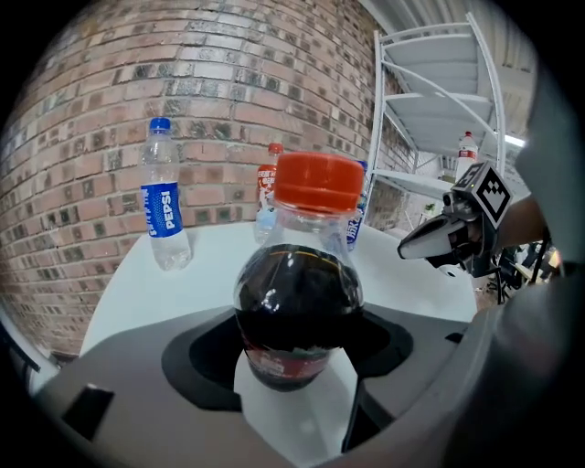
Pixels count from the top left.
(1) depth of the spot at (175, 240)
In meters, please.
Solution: approx. 0.179 m
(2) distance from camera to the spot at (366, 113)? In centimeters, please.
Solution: approx. 54.8 cm
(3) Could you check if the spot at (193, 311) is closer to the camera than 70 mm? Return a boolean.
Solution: false
